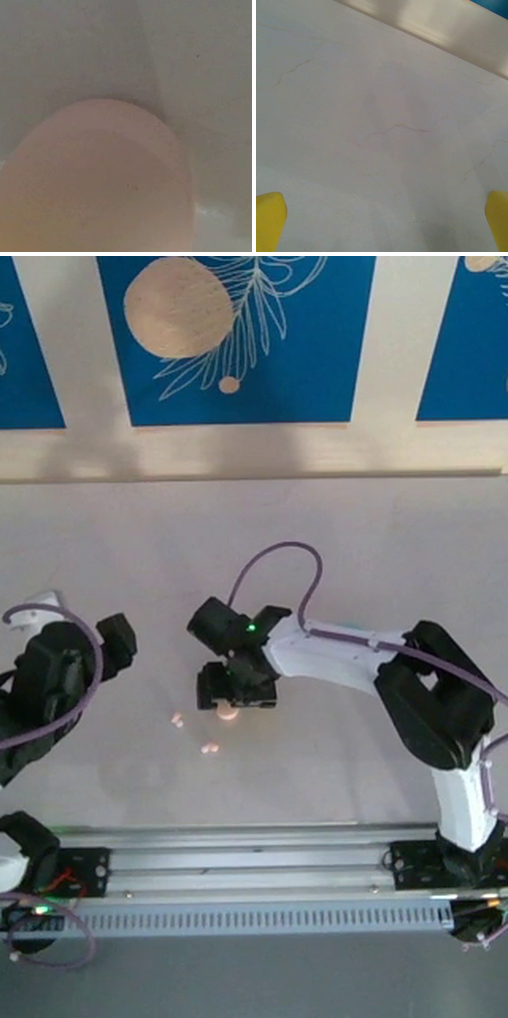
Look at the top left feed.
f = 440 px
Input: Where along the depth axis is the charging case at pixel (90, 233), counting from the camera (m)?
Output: ~0.085 meters
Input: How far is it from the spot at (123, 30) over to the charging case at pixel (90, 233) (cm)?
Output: ~4.3 centimeters
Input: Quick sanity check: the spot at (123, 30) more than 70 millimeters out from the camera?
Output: yes
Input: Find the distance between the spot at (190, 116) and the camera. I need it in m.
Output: ~0.098 meters
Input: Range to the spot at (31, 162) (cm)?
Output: ~8.7 centimeters
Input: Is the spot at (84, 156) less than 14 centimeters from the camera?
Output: yes
